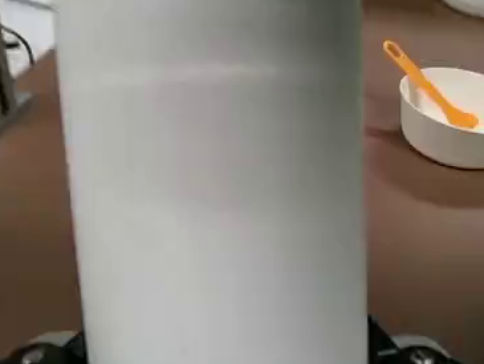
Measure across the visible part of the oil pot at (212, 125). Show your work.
Actual size ≈ 5.6 cm
Edge pixels: (63, 126), (361, 118)
Size in pixels = √((361 − 63)² + (126 − 118)²) = 298 px
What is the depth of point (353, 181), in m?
0.099
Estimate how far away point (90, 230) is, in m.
0.093
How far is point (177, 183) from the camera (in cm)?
8.3
